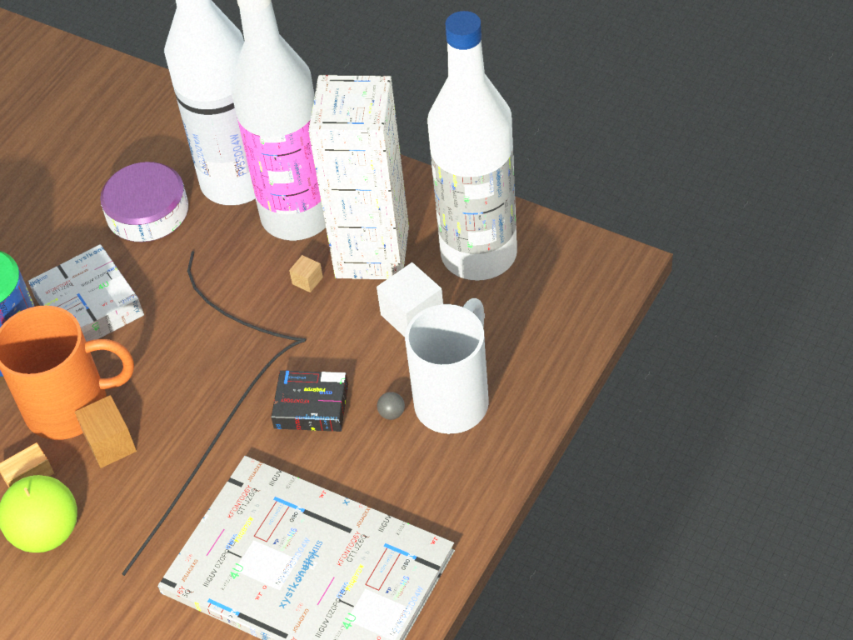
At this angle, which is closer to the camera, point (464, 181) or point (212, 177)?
point (464, 181)

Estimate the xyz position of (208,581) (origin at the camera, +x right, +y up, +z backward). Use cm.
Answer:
(-18.7, -22.4, -141.1)

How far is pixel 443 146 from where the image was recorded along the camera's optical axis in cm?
147.1

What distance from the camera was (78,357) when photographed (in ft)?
4.822

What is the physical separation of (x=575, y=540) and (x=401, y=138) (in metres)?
0.860

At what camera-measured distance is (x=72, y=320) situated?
1486 mm

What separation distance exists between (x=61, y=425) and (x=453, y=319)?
14.75 inches

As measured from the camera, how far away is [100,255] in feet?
5.334

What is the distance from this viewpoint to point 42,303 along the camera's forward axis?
159.4 centimetres

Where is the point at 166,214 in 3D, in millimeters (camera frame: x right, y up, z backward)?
(-261, 106, -1648)

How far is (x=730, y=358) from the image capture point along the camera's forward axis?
256.4 centimetres

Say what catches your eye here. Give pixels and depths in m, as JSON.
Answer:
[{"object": "box", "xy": [360, 175], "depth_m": 1.498}]

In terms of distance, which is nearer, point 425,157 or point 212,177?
point 212,177

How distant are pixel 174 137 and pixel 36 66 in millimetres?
207

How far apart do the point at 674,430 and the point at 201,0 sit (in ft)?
4.043

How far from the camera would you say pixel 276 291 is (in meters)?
1.618

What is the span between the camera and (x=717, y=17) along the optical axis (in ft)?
9.947

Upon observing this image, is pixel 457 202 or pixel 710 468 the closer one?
pixel 457 202
